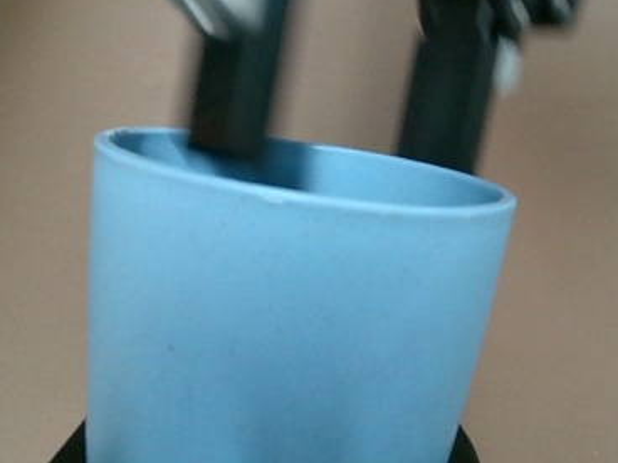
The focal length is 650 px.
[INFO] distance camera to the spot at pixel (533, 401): 49 centimeters.
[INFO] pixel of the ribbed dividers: Not in view.
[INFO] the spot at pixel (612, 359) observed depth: 51 centimeters.
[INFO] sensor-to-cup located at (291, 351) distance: 11 centimeters.
